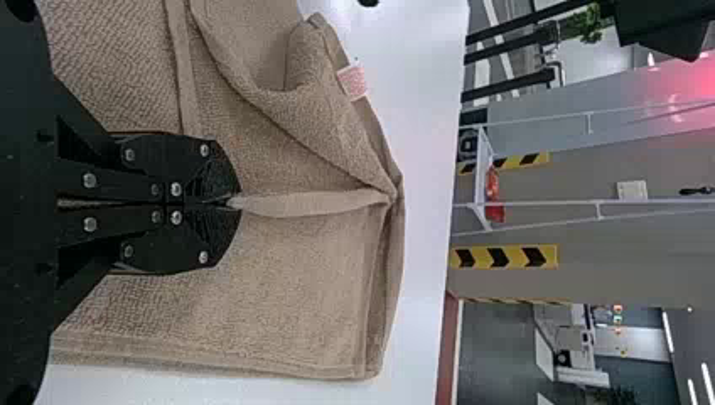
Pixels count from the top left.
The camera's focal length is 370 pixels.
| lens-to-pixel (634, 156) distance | 6.4 feet |
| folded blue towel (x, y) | not in view |
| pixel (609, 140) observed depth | 6.7 feet |
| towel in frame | yes |
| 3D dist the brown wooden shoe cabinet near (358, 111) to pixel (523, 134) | not in view |
